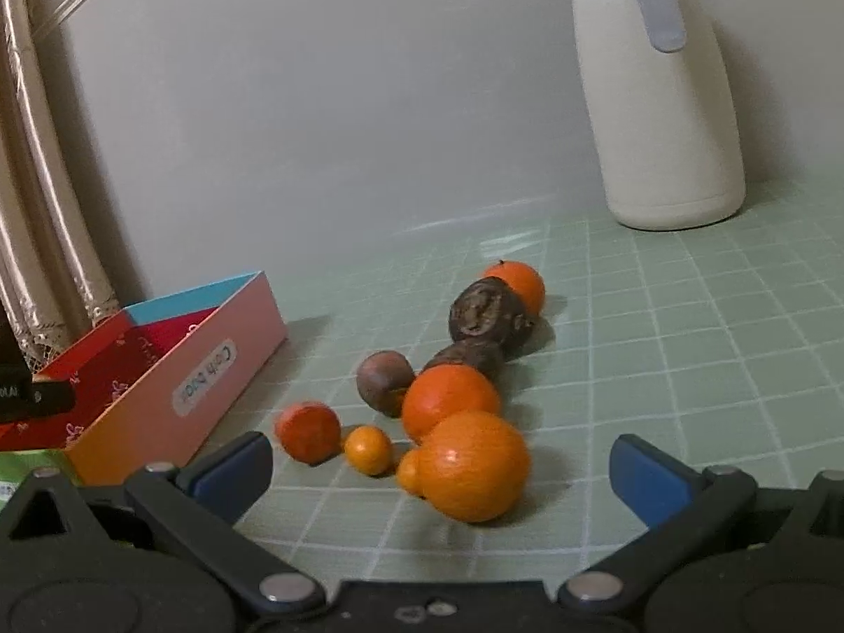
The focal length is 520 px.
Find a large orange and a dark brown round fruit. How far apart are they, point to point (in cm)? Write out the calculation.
Large orange: pixel (475, 464), depth ≈ 15.7 cm
Dark brown round fruit: pixel (384, 382), depth ≈ 24.3 cm
Gap in the image plane ≈ 4.0 cm
Depth gap = 24.3 - 15.7 = 8.6 cm
Total distance = √(gap in the image plane² + depth gap²) = √(4.0² + 8.6²) = 9.5 cm
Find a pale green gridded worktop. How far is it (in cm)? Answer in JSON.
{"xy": [806, 344], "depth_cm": 20.0}
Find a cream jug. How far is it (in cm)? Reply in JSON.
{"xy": [656, 120], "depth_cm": 34.5}
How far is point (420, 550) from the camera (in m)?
0.167
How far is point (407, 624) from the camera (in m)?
0.051
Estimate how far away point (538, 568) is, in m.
0.146
